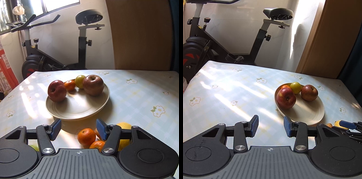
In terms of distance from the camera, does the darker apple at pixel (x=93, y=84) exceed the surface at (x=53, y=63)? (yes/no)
no
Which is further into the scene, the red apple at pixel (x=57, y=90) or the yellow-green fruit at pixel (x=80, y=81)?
the yellow-green fruit
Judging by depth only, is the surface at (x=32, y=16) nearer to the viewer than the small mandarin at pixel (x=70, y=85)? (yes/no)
no
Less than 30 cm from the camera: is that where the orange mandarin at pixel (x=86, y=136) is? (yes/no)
yes
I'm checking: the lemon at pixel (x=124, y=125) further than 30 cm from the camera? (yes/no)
no
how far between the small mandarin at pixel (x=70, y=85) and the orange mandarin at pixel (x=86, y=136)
about 20.4 cm
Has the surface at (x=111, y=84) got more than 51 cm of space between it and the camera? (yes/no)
no
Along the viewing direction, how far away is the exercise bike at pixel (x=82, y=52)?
about 80.4 cm
